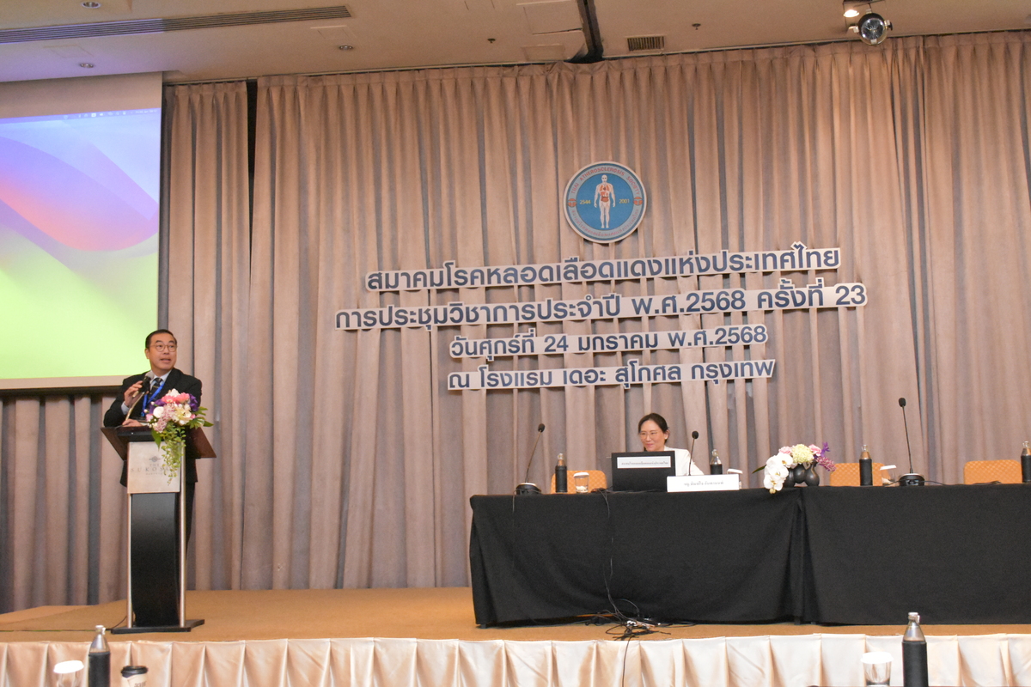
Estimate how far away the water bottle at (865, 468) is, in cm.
698.1
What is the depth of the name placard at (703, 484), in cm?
680.9
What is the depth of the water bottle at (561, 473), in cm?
721.1
